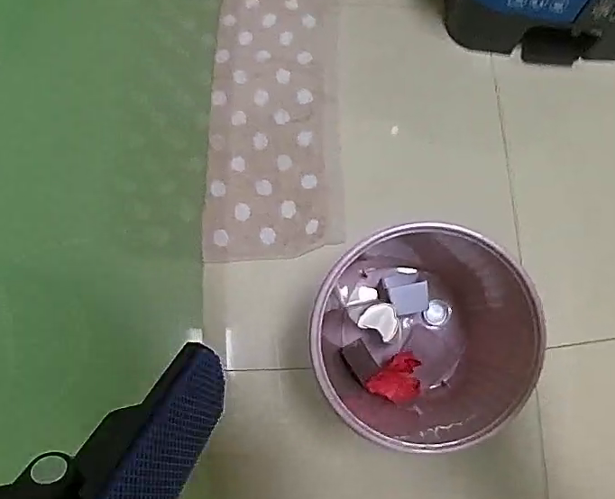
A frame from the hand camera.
nearer to lens (the round pink waste bin located at (515, 310) / the dotted mat located at (276, 92)): the round pink waste bin
depth reading for the surface at (555, 155): 805mm
viewer distance to the crumpled red scrap located at (395, 382): 586mm
greater camera distance (the surface at (287, 83), the surface at (380, 277)): the surface at (287, 83)
range delta the surface at (255, 232) minus the surface at (38, 236): 513mm
range to the surface at (455, 399): 567mm
distance camera to the surface at (407, 362): 604mm
d(the crumpled red scrap located at (395, 382), the dotted mat located at (276, 92)): 483mm
